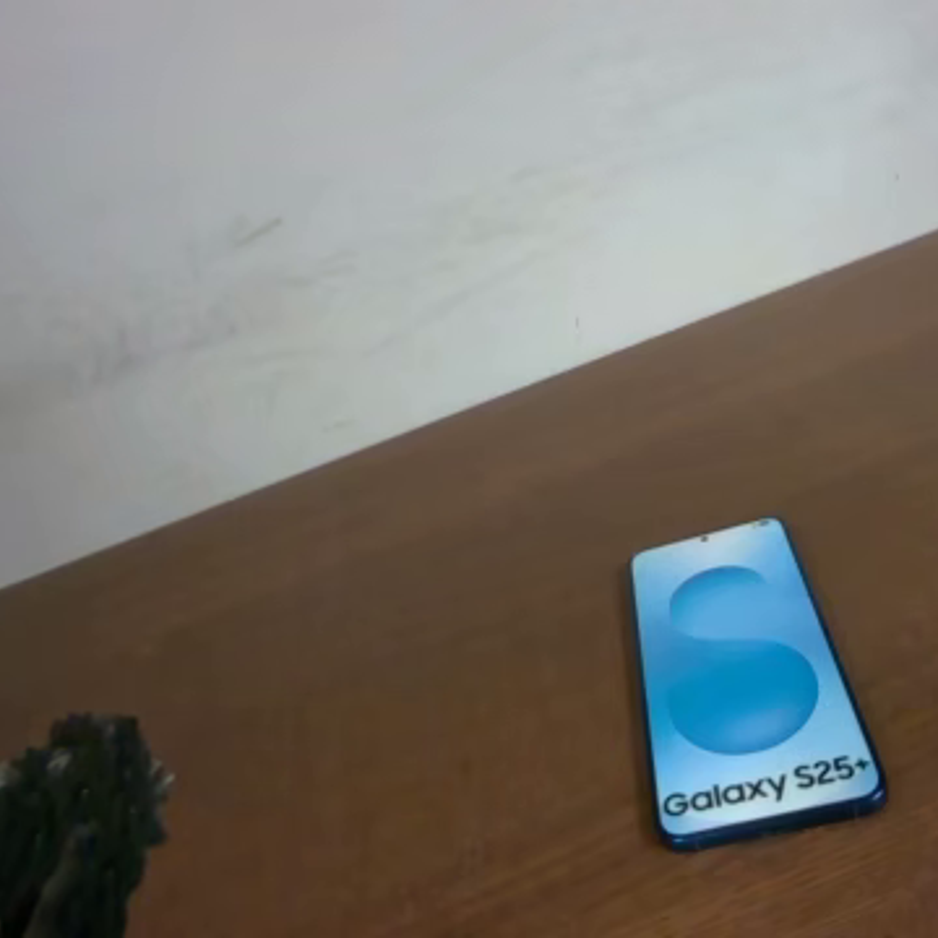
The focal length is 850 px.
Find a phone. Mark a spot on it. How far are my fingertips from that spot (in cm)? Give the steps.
Where the fingertips would meet: pixel (561, 770), depth ≈ 9.5 cm
Phone: pixel (762, 751), depth ≈ 29.1 cm
Ahead = object depth − fingertip depth = 29.1 − 9.5 = 19.6 cm
Right of the fingertips ≈ 6.7 cm
Down from the fingertips ≈ 6.3 cm
Straight-line distance = √(ahead² + right² + down²) = √(19.6² + 6.7² + 6.3²) = 21.7 cm
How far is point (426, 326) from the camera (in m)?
0.609
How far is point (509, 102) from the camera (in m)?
0.558
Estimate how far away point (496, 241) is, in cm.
59.4
